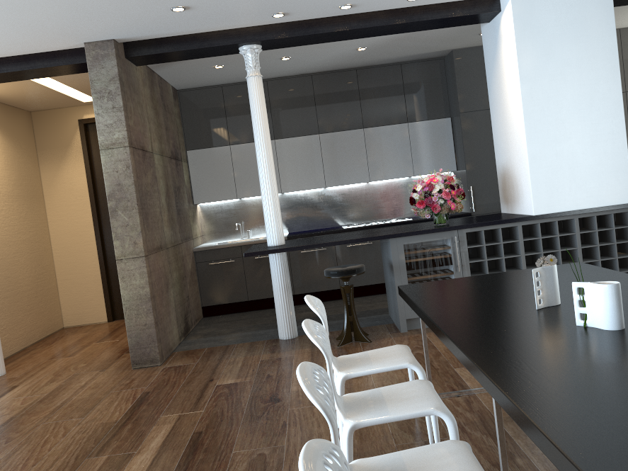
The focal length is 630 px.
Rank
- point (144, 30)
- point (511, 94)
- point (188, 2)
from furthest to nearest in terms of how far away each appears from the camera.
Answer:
point (511, 94) → point (144, 30) → point (188, 2)

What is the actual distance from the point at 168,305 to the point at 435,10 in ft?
12.8

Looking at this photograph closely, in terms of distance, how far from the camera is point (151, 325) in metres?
5.81

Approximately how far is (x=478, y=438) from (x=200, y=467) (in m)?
1.49

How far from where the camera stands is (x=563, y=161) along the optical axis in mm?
5756

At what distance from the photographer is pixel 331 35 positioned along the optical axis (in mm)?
6087

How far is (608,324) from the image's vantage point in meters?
2.35

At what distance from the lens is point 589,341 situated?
2239 millimetres

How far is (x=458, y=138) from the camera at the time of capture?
8.19m

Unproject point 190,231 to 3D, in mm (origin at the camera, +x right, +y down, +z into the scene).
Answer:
(-1570, -45, 7988)

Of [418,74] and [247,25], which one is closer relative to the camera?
[247,25]

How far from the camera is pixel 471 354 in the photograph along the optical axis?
2277 mm

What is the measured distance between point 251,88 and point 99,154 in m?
3.52

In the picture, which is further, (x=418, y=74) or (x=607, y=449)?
(x=418, y=74)

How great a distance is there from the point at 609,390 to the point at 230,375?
12.6ft

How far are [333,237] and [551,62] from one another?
103 inches

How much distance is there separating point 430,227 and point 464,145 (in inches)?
93.2

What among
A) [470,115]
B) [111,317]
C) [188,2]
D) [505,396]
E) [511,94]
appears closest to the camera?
[505,396]

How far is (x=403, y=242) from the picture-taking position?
5.84 metres

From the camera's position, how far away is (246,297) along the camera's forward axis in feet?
26.6

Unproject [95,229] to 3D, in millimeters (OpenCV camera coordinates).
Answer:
(-3005, -78, 8674)

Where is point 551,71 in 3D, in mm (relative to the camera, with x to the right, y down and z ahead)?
(2171, -1503, 5704)

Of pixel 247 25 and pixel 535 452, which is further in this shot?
pixel 247 25
